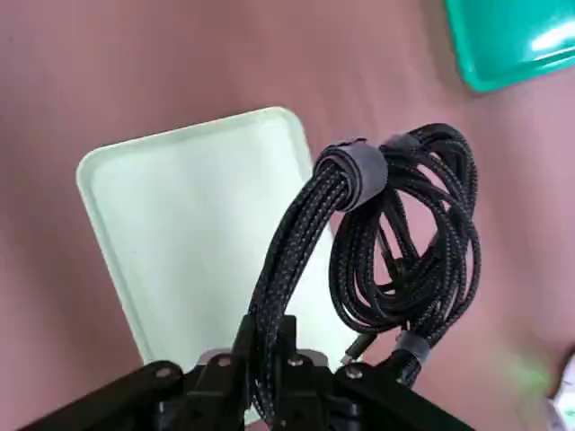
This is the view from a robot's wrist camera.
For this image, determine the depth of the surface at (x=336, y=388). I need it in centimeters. 10.2 cm.
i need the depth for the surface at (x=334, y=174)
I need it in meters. 0.136 m.
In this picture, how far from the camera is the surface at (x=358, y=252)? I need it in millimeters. 162 mm.
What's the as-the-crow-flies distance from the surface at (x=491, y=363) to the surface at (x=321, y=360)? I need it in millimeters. 519 mm.
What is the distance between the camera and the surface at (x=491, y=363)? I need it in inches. 20.9 in.
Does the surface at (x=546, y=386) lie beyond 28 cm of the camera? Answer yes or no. Yes.
